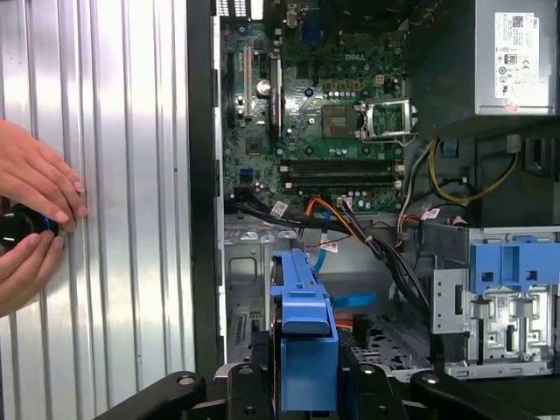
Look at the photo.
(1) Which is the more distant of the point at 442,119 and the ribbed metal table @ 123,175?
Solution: the ribbed metal table @ 123,175
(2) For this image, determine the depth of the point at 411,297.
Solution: ~0.357 m
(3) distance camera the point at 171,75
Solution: ~0.455 m
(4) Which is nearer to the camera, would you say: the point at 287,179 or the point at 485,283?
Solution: the point at 485,283
